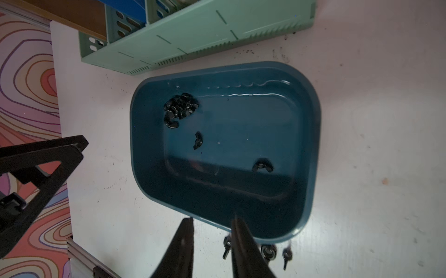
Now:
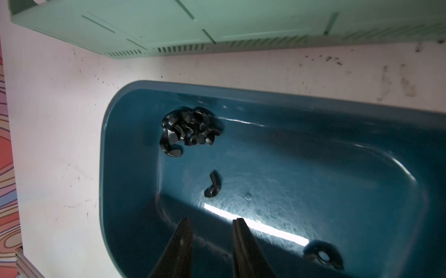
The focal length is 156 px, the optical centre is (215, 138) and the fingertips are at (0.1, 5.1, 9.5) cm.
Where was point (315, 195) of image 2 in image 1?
[252, 130]
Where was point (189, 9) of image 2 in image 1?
[167, 39]
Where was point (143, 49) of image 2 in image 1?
[149, 65]
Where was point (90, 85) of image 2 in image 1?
[119, 96]
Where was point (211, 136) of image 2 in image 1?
[193, 108]
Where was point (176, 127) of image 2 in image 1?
[172, 107]
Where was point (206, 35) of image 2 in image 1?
[180, 50]
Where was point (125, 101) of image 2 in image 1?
[141, 93]
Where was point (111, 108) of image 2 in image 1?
[133, 99]
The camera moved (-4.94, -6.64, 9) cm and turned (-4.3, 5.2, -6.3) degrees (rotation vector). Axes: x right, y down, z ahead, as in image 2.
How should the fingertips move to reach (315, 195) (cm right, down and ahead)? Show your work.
In image 1: (252, 130)
Lens distortion: small
Corrected for the turn = (252, 130) rotated by (4.3, -5.2, 6.3) degrees = (239, 122)
Shift in x = 239 - 315 = -76 px
Pixels from centre = 239 - 215 = 24 px
Depth = (focal length · move right - pixels from centre · move ahead) / shift = (156 · (-4.94) - 24 · 9) / (-76) = (-770.64 - 216) / (-76) = -986.64 / (-76) = 13.0 cm
Right of the camera ≈ 8.3 cm
Down from the camera ≈ 4.4 cm
Offset = (right, down, depth) - fingertips = (8.3, 4.4, 13.0) - (0.1, 5.1, 9.5) = (8.2, -0.7, 3.5) cm
Between the fingers? no
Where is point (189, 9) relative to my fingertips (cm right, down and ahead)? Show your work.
In image 1: (167, 39)
Lens distortion: small
Corrected for the turn = (167, 39) rotated by (4.3, -5.2, 6.3) degrees = (161, 12)
Shift in x = 161 - 189 = -28 px
Pixels from centre = 161 - 215 = -54 px
Depth = (focal length · move right - pixels from centre · move ahead) / shift = (156 · (-4.94) - (-54) · 9) / (-28) = (-770.64 - (-486)) / (-28) = -284.64 / (-28) = 10.2 cm
Right of the camera ≈ -1.7 cm
Down from the camera ≈ -7.9 cm
Offset = (right, down, depth) - fingertips = (-1.7, -7.9, 10.2) - (0.1, 5.1, 9.5) = (-1.8, -13.0, 0.7) cm
Between the fingers? no
